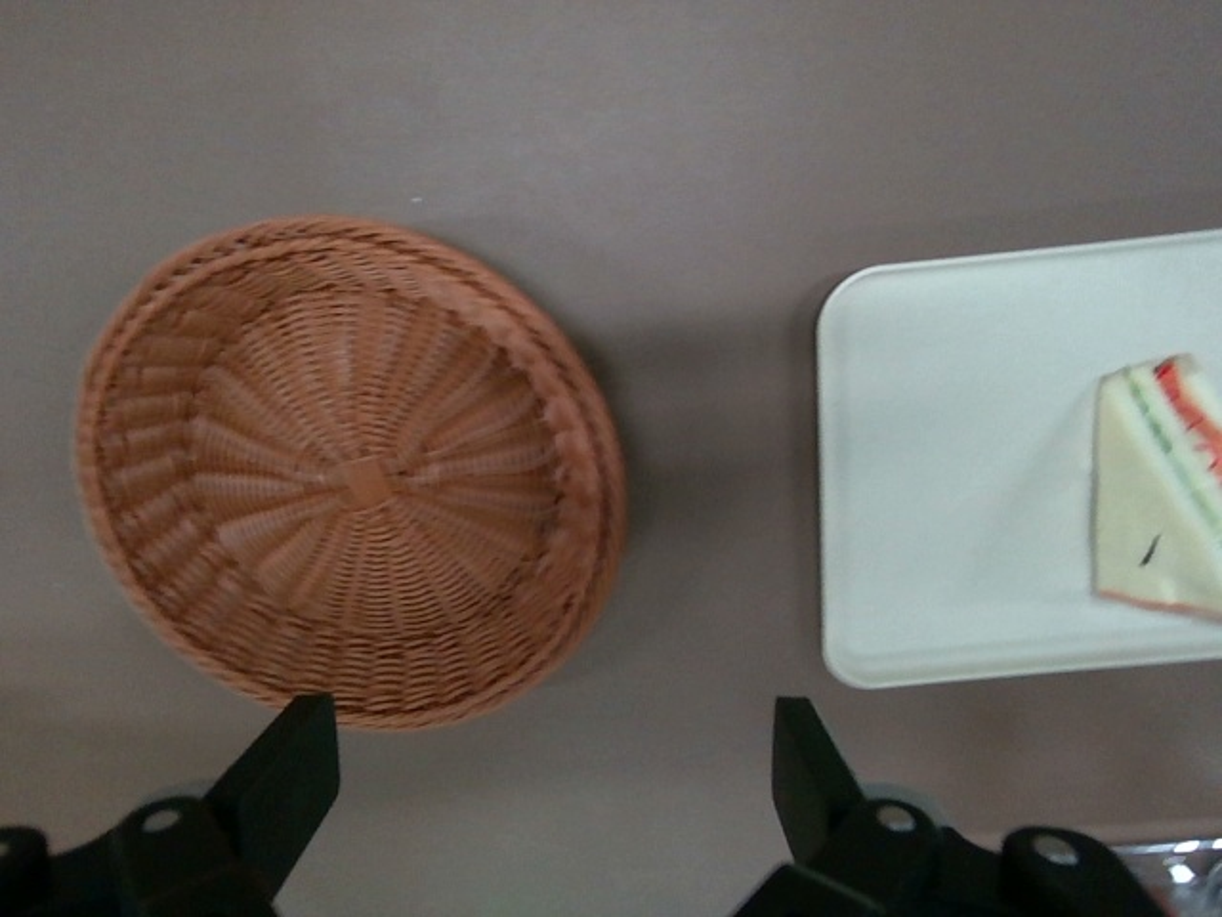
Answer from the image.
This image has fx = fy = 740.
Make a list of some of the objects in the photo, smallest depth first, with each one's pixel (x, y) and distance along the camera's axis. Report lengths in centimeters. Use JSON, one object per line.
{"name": "white rectangular tray", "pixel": [957, 396], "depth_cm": 42.7}
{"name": "brown wicker basket", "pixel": [354, 461], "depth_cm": 43.1}

